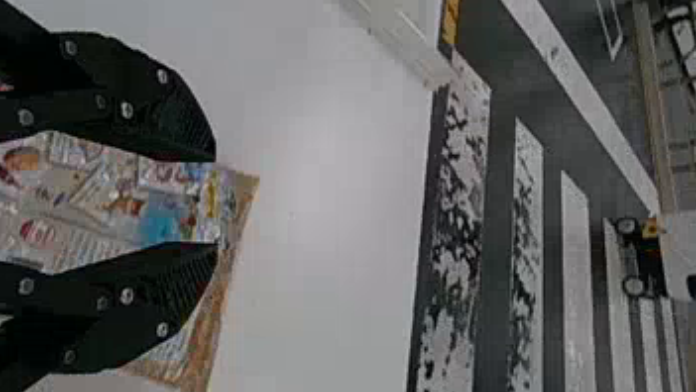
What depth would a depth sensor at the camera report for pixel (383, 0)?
1.7 feet
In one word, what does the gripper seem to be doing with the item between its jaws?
Grasping
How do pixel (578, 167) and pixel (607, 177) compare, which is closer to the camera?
Pixel (578, 167)
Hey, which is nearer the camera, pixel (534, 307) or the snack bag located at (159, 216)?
The snack bag located at (159, 216)
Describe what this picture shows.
A black two-fingered gripper has a colorful printed packet between its jaws over a plain white surface, with worn white stripes on a dark floor beyond.
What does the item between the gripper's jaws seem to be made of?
Thin, shiny printed plastic
